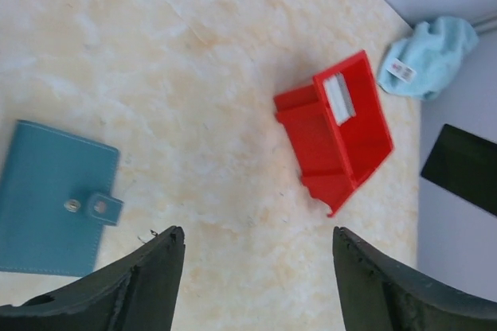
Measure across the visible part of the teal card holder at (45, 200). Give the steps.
Actual size: about 10.3 cm
Opposite edges: (37, 273), (77, 135)
Apparent size = sqrt((77 - 37)^2 + (273 - 135)^2) = 144 px
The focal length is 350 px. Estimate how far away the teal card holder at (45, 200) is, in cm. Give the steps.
Distance from the camera = focal length * actual size / apparent size = 350 * 10.3 / 144 = 25.0 cm
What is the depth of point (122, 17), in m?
0.304
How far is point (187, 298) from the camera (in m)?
0.341
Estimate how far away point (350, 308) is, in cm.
11.9
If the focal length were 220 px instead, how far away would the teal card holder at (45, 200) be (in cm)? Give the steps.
Distance from the camera = focal length * actual size / apparent size = 220 * 10.3 / 144 = 15.7 cm
